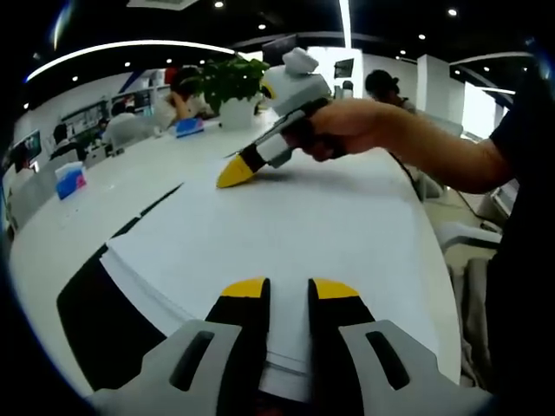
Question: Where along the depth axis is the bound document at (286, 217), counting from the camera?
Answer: 18.5 centimeters.

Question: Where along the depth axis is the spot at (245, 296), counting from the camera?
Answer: 8.8 centimeters.

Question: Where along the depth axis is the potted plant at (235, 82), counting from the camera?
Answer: 52.8 centimeters.

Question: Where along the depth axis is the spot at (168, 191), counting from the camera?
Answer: 24.1 centimeters.

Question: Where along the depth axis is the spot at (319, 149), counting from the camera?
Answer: 22.7 centimeters.

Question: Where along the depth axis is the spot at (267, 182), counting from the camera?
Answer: 24.9 centimeters.

